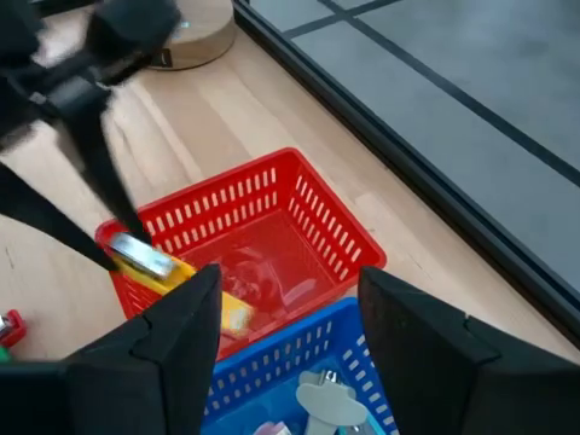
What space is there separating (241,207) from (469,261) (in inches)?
7.24

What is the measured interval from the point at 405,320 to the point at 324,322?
15.5 cm

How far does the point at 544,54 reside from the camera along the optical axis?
6.703 ft

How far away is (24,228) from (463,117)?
1.763 m

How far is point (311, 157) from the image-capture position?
0.369m

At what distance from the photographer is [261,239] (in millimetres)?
311

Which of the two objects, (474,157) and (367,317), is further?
(474,157)

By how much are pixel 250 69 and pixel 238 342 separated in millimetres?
325

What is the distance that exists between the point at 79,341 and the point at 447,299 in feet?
0.867

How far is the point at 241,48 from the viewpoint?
18.09 inches

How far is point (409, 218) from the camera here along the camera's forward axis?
0.337 metres

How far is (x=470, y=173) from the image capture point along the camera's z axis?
1536 millimetres

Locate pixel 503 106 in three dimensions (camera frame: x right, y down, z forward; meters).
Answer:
(0.928, -0.484, 1.782)

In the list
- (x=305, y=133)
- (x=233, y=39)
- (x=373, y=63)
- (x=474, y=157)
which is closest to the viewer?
(x=305, y=133)

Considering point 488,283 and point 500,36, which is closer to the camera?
point 488,283

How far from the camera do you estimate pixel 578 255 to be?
1.349m

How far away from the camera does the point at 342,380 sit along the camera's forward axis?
0.258m

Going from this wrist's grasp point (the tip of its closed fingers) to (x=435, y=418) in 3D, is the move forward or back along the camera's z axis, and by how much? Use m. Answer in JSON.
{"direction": "back", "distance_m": 0.038}

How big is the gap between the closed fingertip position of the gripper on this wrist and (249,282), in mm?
185

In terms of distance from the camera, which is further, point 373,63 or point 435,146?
point 373,63

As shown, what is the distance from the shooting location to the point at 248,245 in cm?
30.7

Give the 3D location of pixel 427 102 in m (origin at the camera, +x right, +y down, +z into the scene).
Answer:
(0.597, -0.507, 1.765)

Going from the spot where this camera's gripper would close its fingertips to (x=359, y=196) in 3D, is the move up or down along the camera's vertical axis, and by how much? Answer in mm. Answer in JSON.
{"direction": "up", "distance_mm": 37}

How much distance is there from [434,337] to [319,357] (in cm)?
20.2

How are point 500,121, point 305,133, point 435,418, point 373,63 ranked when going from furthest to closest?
point 373,63
point 500,121
point 305,133
point 435,418

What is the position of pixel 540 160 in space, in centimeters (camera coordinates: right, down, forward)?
(97.4, -22.4, 160.3)

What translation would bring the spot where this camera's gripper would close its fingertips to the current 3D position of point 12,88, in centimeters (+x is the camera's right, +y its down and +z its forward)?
(-11.8, -7.3, 4.4)
